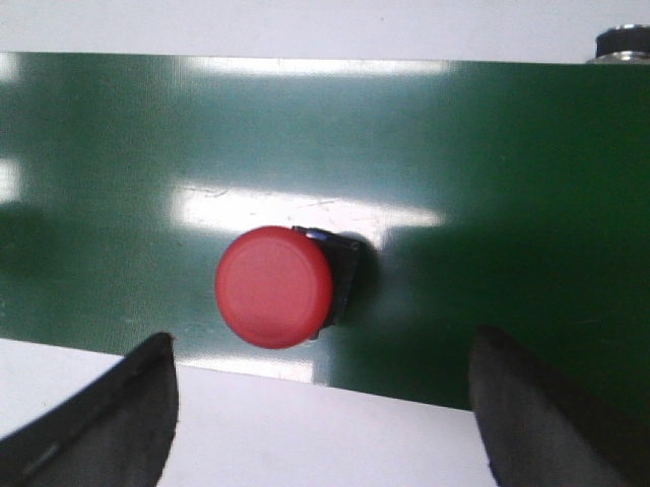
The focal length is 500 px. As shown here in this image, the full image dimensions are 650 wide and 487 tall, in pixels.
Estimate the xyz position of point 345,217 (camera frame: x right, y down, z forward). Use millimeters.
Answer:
(11, -6, 223)

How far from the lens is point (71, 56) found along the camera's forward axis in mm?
260

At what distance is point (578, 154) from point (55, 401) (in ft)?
1.12

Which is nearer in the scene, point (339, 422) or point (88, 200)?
point (88, 200)

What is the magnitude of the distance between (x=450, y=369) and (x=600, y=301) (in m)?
0.07

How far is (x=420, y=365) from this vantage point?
21.5cm

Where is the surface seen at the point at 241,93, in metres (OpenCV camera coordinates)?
(-0.038, -0.065, 0.236)

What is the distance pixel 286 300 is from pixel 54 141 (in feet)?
0.58

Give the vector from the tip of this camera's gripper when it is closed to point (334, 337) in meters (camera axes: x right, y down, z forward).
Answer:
(0.003, 0.015, 0.107)

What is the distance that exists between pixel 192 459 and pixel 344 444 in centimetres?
9.6

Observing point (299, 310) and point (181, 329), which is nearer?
point (299, 310)

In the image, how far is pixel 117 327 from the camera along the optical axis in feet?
0.81

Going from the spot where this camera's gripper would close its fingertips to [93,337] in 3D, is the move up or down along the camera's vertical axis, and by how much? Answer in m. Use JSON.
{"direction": "down", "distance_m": 0.021}

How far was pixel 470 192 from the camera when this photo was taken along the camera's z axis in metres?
0.21

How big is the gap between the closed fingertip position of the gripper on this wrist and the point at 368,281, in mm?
106

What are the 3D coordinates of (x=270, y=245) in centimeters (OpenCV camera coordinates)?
(-1.6, 0.4, 15.9)

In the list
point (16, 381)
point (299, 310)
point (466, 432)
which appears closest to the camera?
point (299, 310)

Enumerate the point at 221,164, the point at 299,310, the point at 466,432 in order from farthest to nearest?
the point at 466,432 > the point at 221,164 > the point at 299,310

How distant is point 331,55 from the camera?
29.3cm

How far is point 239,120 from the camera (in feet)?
0.77

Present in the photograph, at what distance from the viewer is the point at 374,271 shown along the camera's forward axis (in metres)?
0.22

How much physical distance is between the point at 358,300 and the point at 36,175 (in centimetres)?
17.9

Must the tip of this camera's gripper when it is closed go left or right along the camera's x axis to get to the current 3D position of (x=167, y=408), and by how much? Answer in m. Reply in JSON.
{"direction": "left", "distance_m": 0.035}

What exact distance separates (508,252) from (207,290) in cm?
13.6

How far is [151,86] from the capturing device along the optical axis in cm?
25.0

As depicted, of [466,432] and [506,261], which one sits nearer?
[506,261]

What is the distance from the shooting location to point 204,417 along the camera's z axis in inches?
12.23
